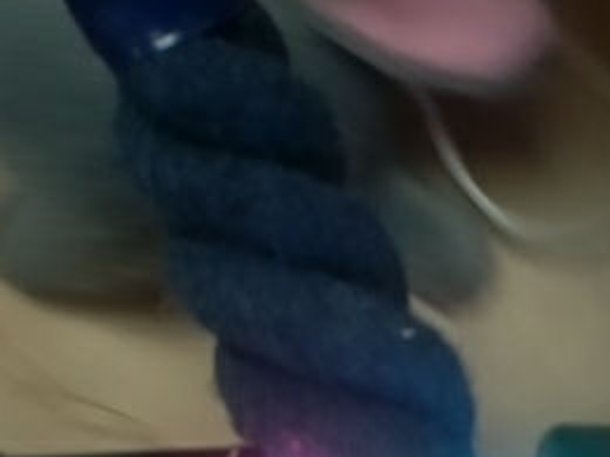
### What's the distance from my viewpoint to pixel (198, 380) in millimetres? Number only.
122

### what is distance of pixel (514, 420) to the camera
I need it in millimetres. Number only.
112

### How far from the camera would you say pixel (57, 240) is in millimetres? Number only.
130

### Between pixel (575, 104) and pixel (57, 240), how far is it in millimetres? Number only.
86

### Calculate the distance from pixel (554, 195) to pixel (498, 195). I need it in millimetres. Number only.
9

